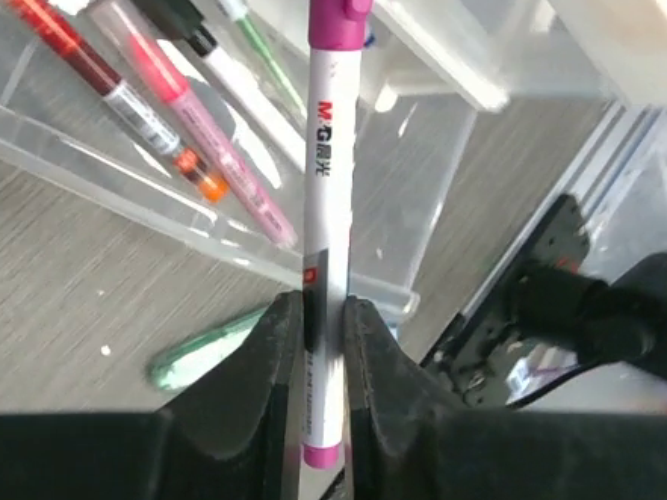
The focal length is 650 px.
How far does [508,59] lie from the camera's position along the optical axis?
0.250 meters

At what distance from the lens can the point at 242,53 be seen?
0.882 feet

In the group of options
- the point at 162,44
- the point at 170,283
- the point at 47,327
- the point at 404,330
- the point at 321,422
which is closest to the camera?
the point at 321,422

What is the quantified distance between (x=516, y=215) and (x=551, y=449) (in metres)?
0.516

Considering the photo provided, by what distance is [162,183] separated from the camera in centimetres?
32.1

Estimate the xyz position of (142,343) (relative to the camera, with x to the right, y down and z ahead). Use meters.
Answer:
(-0.097, 0.047, 0.333)

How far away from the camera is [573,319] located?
47.7cm

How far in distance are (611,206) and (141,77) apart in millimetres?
517

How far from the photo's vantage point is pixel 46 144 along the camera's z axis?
283mm

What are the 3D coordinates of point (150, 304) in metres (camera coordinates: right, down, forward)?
(-0.093, 0.027, 0.331)

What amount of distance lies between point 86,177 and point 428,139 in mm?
181

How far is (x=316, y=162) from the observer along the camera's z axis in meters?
0.135

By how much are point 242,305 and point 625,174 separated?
0.439 m

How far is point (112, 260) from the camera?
1.031 feet

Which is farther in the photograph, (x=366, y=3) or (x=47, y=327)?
(x=47, y=327)

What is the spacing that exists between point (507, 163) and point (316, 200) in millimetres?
400

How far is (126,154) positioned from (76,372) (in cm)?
10.6

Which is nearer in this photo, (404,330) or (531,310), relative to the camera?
(404,330)

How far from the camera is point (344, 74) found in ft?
0.421

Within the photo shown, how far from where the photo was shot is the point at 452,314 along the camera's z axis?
497 millimetres

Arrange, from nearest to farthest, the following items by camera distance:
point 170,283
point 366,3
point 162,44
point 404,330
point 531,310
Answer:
point 366,3, point 162,44, point 170,283, point 404,330, point 531,310

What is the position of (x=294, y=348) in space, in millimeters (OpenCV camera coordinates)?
(-7, 16, 110)

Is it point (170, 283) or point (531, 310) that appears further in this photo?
point (531, 310)
